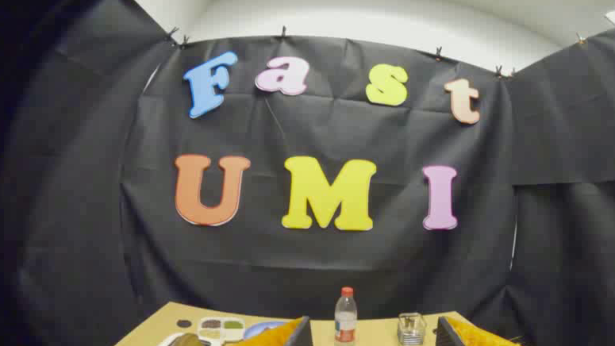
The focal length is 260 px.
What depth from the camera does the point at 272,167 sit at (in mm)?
1044

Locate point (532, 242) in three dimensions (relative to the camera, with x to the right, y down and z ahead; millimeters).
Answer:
(980, 330, 766)

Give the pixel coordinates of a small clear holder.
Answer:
(412, 331)

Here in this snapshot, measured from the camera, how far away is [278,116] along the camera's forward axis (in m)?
1.085

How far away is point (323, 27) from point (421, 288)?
5.197 feet

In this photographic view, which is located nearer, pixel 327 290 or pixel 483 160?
pixel 327 290

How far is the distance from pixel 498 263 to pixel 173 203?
1531mm

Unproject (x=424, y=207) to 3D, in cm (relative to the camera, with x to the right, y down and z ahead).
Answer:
(49.4, 16.3, 99.4)

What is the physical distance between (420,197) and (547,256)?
66.4 centimetres

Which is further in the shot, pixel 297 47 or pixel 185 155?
pixel 297 47

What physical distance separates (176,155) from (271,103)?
1.637ft

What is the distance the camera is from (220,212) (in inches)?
39.41

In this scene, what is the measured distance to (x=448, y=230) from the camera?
976mm

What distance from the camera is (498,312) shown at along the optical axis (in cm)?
78.5

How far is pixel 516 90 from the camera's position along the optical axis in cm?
102.2

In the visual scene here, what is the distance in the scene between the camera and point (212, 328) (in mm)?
638

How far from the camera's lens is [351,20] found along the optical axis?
3.899 ft

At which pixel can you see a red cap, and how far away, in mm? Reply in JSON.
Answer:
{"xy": [347, 292], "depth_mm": 618}

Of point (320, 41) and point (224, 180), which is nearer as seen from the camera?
point (224, 180)

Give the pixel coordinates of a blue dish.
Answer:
[261, 328]
